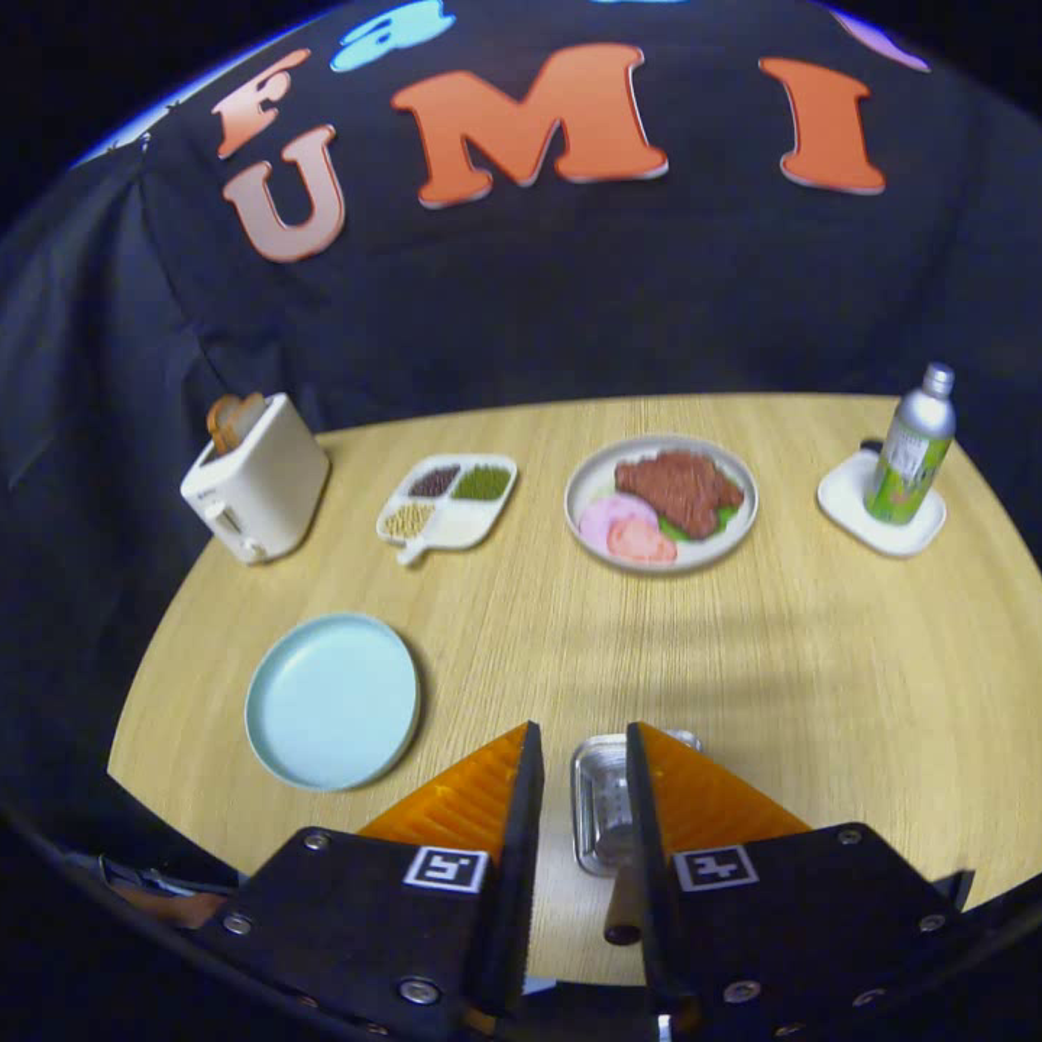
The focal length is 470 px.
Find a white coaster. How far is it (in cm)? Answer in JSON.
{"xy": [857, 507], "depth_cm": 45.3}
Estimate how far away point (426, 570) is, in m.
0.496
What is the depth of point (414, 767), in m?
0.333
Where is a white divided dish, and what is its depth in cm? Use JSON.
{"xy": [447, 502], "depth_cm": 55.3}
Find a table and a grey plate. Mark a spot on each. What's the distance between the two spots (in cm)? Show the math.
Table: pixel (834, 679), depth ≈ 33.1 cm
Grey plate: pixel (662, 502), depth ≈ 47.5 cm
Difference in the image plane ≈ 21.2 cm
Depth difference = 47.5 − 33.1 = 14.4 cm
Straight-line distance = √(difference in the image plane² + depth difference²) = √(21.2² + 14.4²) = 25.6 cm
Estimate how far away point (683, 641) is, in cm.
38.5
